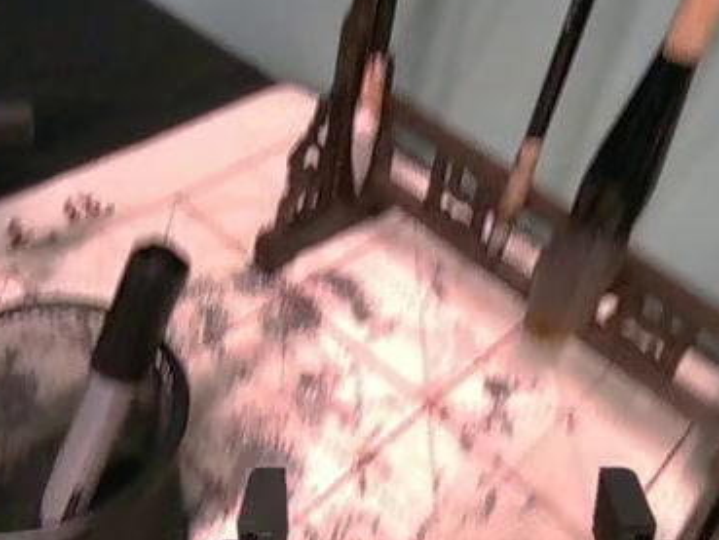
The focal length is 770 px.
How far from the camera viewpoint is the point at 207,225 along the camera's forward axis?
0.463m

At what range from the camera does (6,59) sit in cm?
56.4

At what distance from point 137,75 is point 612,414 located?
400mm

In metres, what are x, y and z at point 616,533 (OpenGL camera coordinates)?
(0.050, -0.051, -0.147)

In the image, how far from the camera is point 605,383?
416mm

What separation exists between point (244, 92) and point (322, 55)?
0.067m

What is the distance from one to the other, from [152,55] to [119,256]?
20.8 cm

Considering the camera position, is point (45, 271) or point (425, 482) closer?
point (425, 482)

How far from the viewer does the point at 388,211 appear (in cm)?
47.3

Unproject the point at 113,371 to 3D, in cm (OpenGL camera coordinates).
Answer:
(-7.7, -3.2, -24.6)

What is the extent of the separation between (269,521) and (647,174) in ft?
0.585

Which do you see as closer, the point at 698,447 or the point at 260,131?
the point at 698,447

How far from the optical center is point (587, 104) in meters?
0.398

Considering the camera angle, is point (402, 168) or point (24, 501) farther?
point (402, 168)

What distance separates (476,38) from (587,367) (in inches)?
7.80

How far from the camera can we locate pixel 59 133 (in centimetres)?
51.3

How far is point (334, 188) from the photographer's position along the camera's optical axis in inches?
16.60

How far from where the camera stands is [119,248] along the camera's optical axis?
439mm

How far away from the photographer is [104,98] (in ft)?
1.776

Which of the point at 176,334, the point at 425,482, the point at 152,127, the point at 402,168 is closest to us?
the point at 425,482

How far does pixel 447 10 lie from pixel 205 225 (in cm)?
19.0

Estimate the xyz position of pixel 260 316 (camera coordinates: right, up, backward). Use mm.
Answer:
(-52, -25, -416)

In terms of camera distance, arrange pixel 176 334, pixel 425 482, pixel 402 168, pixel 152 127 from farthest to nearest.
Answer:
pixel 152 127
pixel 402 168
pixel 176 334
pixel 425 482
